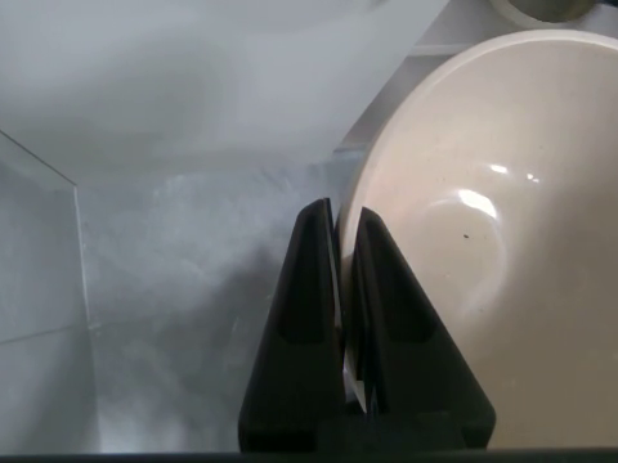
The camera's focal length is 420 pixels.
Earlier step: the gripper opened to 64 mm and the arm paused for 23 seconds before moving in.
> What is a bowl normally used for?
A bowl is normally used for holding or serving food.
> Check whether the distance from the camera to the bowl at (542, 232) is below 7 cm. (yes/no)
No.
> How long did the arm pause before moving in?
The arm paused for 23 seconds.
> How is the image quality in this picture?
Slightly soft and a little dim.
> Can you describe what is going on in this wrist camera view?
A dark two-fingered gripper is at the rim of a smooth, cream-coloured bowl, with one finger on each side of the edge. A white surface fills the upper left, and grey tiles with thin seams are visible below it. Part of another round object shows at the top right corner.
